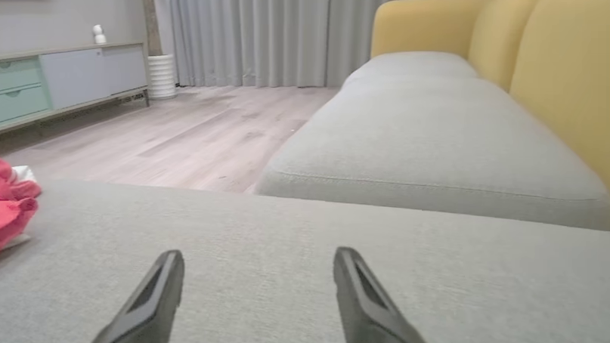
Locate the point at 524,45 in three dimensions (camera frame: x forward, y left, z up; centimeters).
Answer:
(141.2, -72.6, 41.1)

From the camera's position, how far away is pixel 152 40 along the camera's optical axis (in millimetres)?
3425

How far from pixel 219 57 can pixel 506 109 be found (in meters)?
3.57

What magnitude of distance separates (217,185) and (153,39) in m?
2.52

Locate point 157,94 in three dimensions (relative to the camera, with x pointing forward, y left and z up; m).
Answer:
(3.434, 1.359, 0.718)

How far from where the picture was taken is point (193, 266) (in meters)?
0.29

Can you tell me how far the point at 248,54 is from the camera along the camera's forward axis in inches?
158.32

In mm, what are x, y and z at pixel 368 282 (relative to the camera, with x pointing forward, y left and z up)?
(94, -16, -28)

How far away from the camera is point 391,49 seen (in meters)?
2.82

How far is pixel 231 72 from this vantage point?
4.12m

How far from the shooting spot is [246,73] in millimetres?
4089

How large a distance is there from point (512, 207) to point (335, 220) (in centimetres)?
33.0

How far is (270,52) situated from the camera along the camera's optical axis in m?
3.98

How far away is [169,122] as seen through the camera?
2.59 meters

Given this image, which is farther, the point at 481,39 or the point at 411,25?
the point at 411,25

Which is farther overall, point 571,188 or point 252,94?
point 252,94

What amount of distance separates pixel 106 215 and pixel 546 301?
1.353ft

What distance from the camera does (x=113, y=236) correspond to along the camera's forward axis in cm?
34.4

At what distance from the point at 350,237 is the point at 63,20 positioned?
318.4cm

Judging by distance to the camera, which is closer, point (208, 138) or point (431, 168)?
point (431, 168)

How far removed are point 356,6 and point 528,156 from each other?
131.00 inches

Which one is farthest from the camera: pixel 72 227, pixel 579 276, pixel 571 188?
pixel 571 188

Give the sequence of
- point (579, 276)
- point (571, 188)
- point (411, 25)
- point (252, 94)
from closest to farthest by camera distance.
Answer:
1. point (579, 276)
2. point (571, 188)
3. point (411, 25)
4. point (252, 94)
